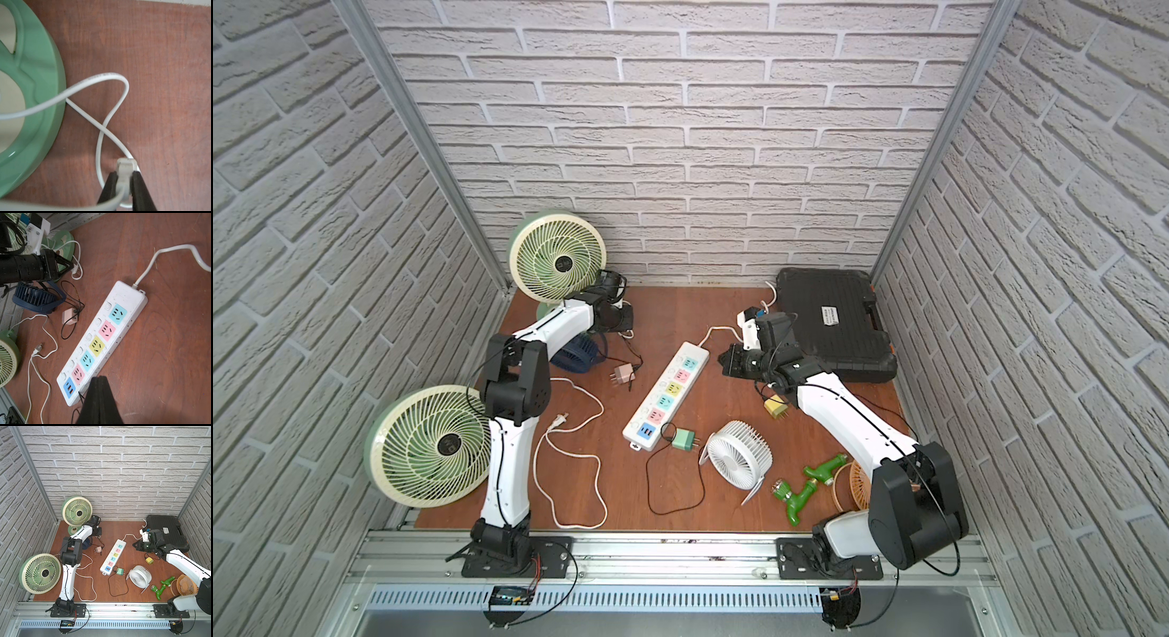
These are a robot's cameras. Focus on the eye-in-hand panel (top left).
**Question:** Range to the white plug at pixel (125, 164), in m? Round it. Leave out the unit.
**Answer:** 0.09

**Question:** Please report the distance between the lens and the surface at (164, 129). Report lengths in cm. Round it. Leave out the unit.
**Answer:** 14

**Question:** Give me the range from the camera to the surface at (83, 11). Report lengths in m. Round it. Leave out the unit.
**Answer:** 0.16

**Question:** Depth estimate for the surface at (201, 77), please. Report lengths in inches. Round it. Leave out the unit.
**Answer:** 6

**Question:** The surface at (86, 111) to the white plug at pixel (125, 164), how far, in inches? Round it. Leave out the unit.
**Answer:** 3

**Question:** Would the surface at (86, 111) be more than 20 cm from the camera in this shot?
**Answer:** No

